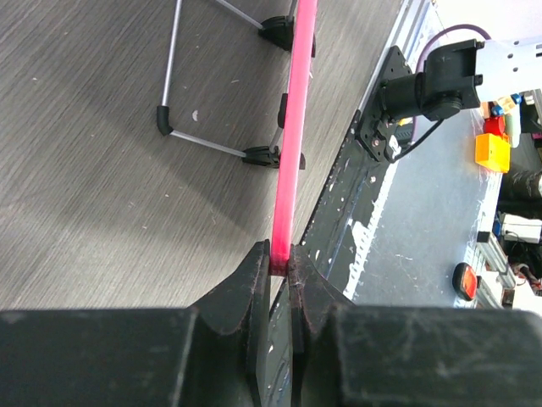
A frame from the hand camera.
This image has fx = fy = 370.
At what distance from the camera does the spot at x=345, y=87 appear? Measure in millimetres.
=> About 516 mm
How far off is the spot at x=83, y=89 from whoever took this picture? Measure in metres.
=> About 0.290 m
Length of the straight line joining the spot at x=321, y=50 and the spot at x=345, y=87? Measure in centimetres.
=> About 6.4 cm
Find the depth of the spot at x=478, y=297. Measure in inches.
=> About 31.7 in
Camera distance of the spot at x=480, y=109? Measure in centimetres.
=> About 86.5 cm
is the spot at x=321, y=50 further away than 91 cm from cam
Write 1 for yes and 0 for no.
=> 0
